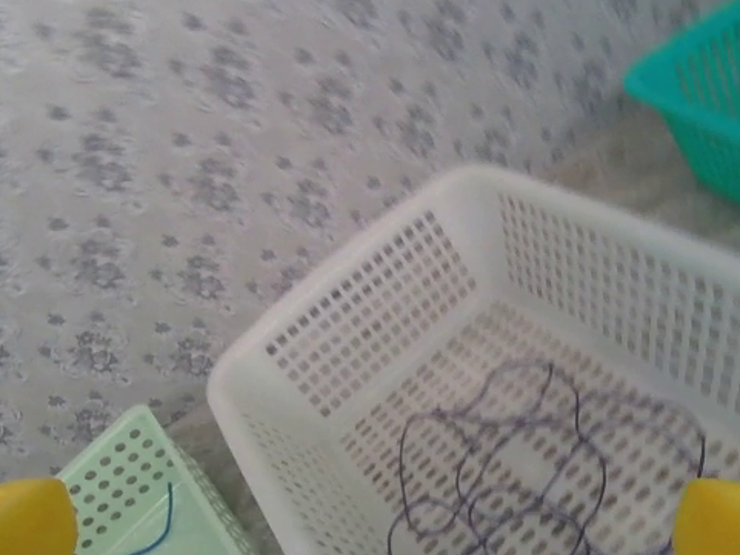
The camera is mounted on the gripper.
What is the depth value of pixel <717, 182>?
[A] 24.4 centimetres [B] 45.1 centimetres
[B] 45.1 centimetres

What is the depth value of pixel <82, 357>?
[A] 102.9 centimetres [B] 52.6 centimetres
[B] 52.6 centimetres

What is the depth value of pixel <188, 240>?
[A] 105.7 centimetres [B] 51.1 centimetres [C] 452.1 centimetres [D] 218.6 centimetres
[B] 51.1 centimetres

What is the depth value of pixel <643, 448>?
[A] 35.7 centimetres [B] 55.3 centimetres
[A] 35.7 centimetres

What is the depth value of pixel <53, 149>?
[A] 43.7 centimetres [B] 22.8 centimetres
[A] 43.7 centimetres

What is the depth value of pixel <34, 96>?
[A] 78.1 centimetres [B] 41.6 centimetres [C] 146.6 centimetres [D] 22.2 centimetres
[B] 41.6 centimetres

